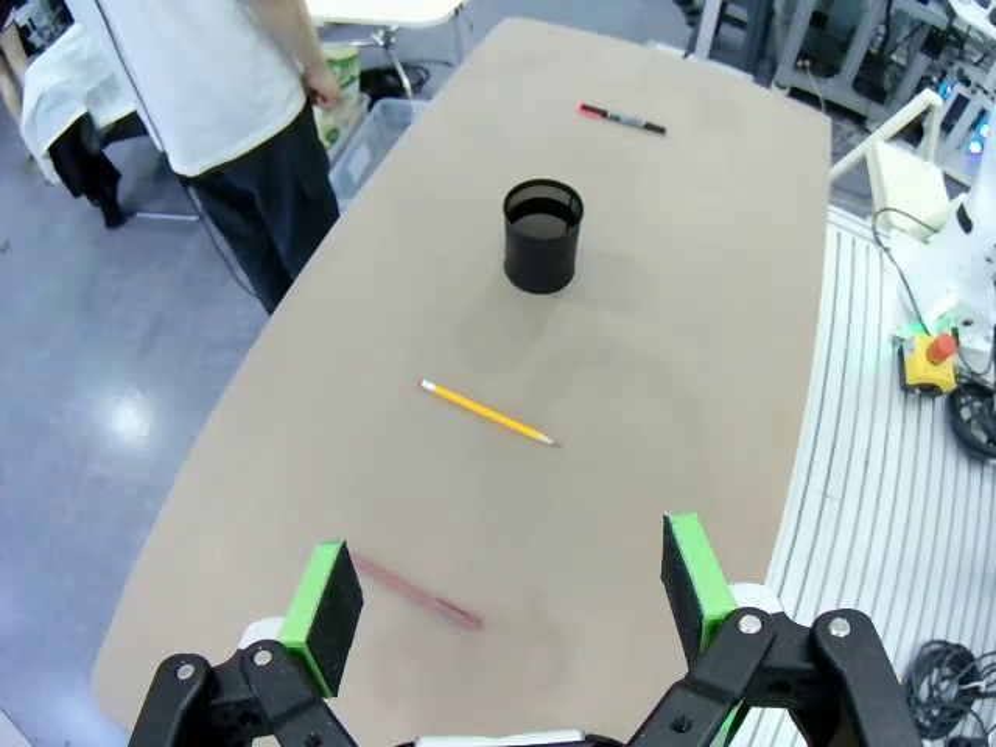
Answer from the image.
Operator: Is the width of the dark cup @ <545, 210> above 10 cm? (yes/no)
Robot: no
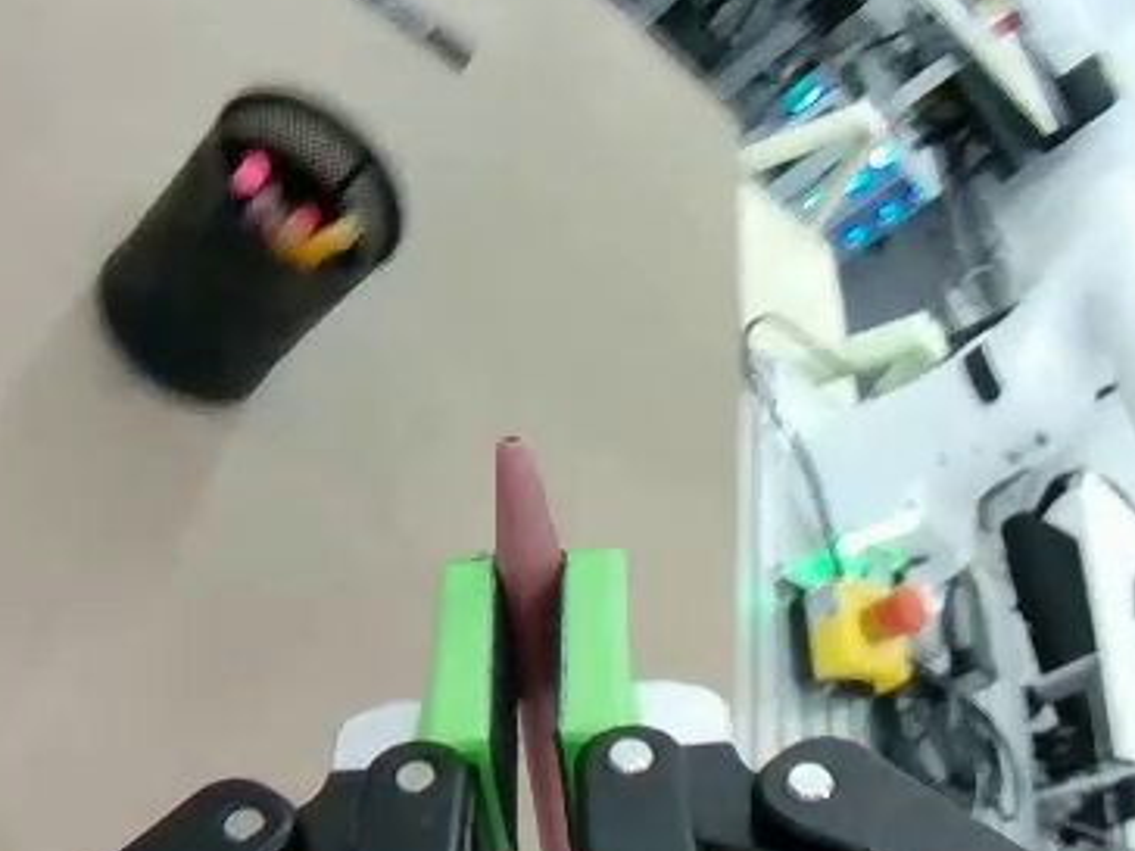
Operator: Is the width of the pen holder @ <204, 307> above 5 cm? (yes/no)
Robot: yes
